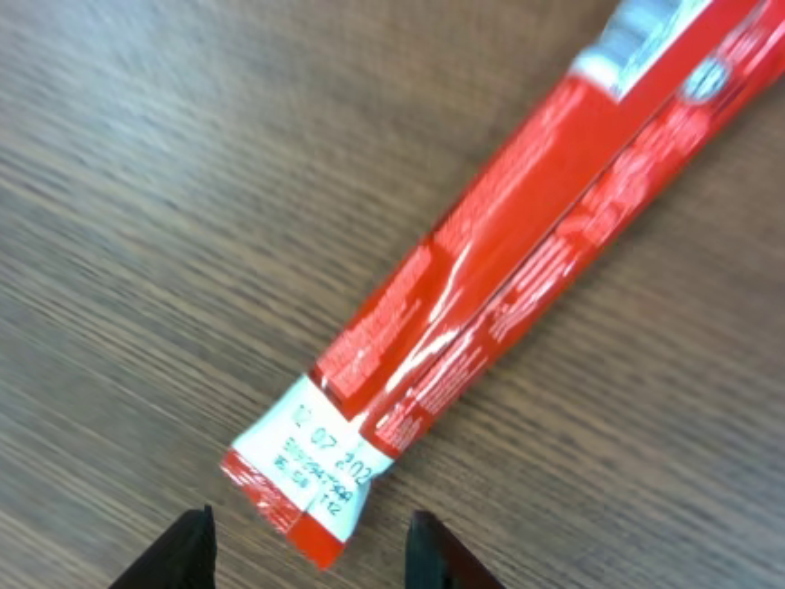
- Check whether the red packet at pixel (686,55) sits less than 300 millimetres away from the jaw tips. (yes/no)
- yes
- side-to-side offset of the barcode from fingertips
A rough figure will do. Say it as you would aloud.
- sixty-three millimetres right
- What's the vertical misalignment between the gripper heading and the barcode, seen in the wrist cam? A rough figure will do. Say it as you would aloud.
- seventy-five millimetres up
